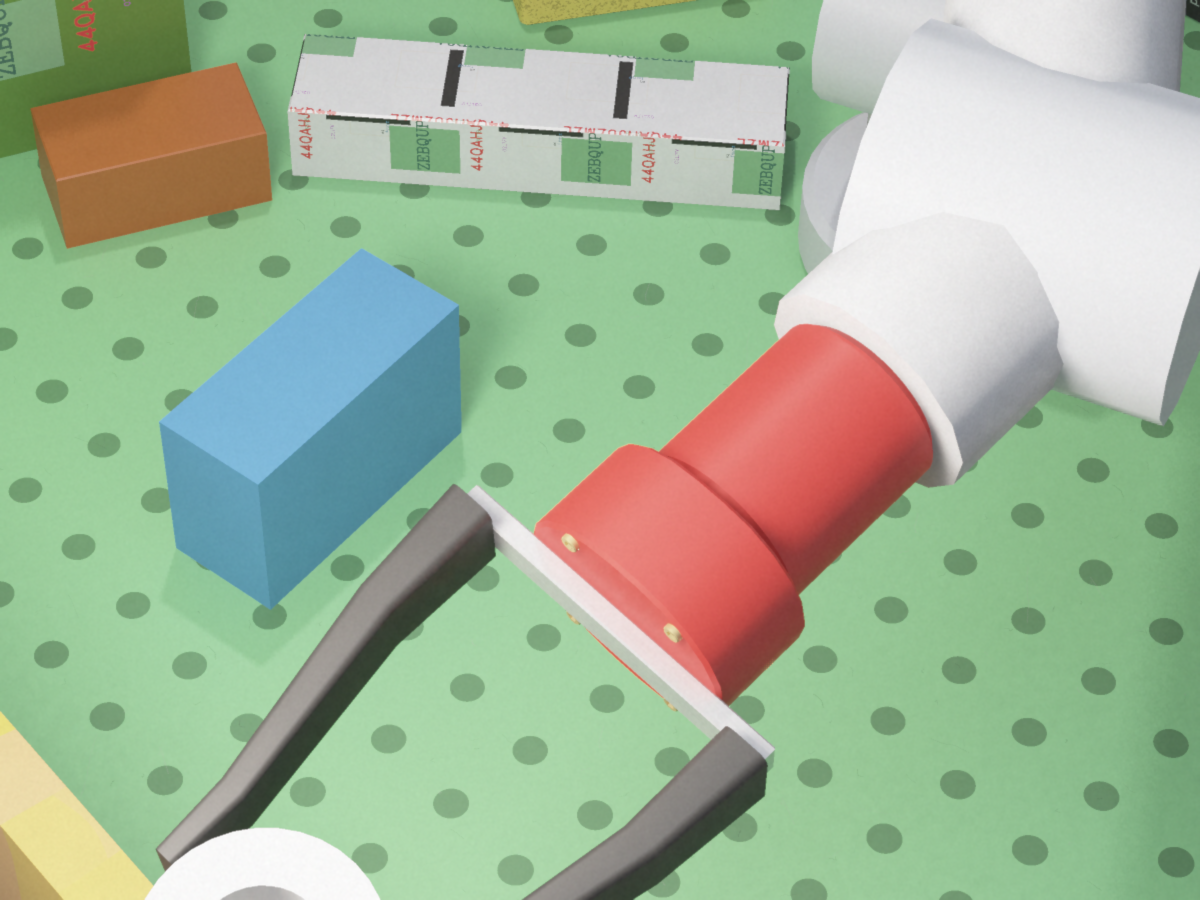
1. Between the box near 539,121 and the spot at 549,873, how far is it? Use meters.
0.331
2. Of the box near 539,121 and the spot at 876,330, is the latter farther from the camera? Yes or no?
no
3. Give the depth of the block near 152,154 relative to the camera. Use meters.
1.216
4. Estimate the true distance between the block near 152,154 and the spot at 290,132. Use meters.
0.060
5. What's the distance from my viewpoint to the spot at 509,81? Use meters.
1.250
6. What depth would a depth sensor at the camera report for the spot at 270,427? Use meters.
1.083
7. From this vantage point, how far off is the spot at 1114,752? Use meters.
1.084
8. I need to know: is the spot at 549,873 over 2.4 m from the camera? Yes or no?
no
